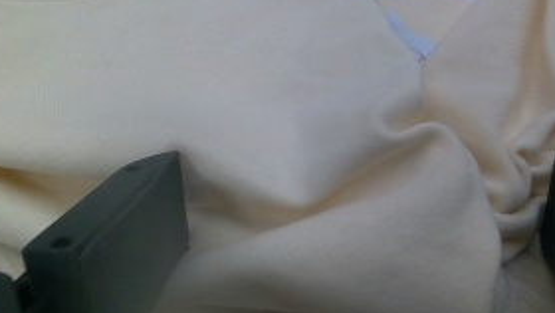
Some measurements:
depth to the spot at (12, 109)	4 inches
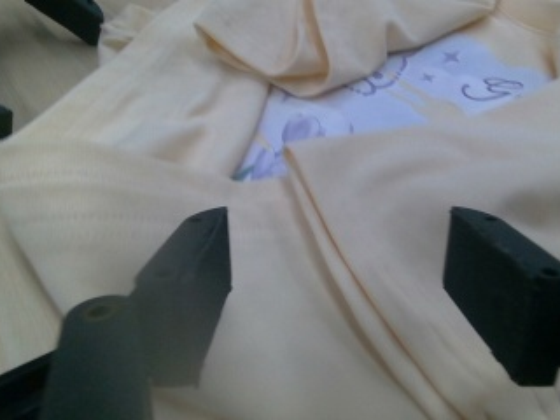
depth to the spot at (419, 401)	5 inches
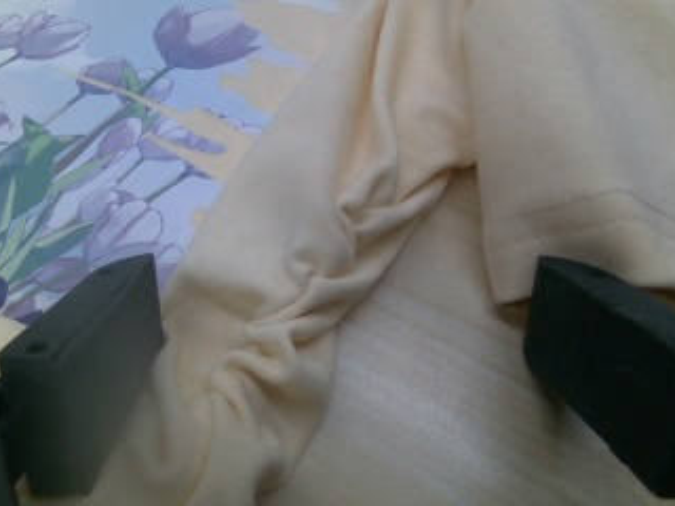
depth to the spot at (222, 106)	5 inches
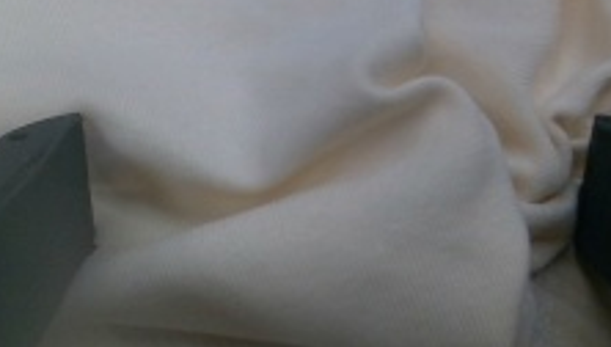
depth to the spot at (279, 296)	3 inches
